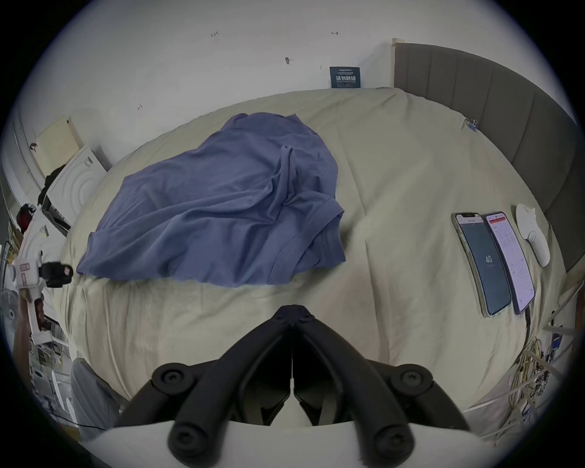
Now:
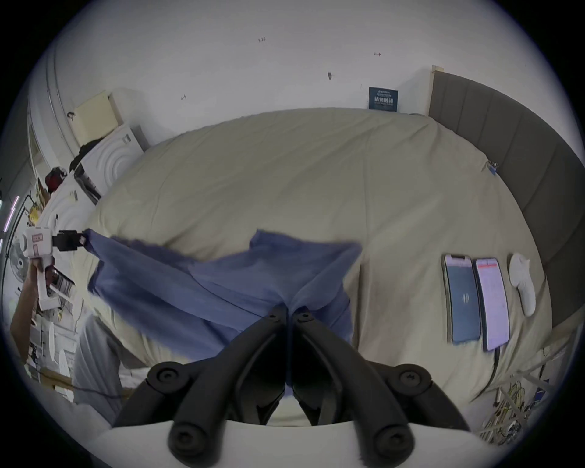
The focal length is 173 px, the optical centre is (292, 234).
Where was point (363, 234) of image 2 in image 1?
[358, 204]
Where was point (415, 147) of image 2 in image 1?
[389, 113]
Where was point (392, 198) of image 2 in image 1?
[380, 161]
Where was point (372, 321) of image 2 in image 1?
[397, 312]
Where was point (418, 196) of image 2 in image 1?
[407, 156]
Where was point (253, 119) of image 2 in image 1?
[211, 115]
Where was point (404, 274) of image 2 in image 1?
[419, 244]
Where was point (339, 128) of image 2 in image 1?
[304, 105]
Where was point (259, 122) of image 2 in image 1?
[218, 116]
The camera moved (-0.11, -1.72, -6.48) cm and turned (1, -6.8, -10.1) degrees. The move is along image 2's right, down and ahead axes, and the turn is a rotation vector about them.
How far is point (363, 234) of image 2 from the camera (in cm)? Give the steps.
Same point in image 1: (358, 204)
Lens distortion: small
Without the rotation = (358, 204) rotated by (-1, 6.8, 10.1) degrees = (387, 220)
Parallax in x = 387 - 363 = 24 px
Pixels from centre = 387 - 292 = 95 px
Depth = (focal length * move right - pixels from centre * move ahead) / parallax = (173 * (-0.11) - 95 * (-6.48)) / 24 = (-19.03 - (-615.6)) / 24 = 596.57 / 24 = 24.9 cm
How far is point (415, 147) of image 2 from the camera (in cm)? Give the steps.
Same point in image 1: (389, 113)
Lens distortion: too large to triangulate
Estimated depth ~ 38.2 cm
